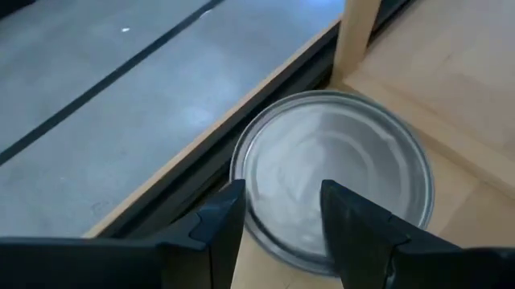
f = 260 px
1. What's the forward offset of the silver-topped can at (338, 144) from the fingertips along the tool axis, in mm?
13 millimetres
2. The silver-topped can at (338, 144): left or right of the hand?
right
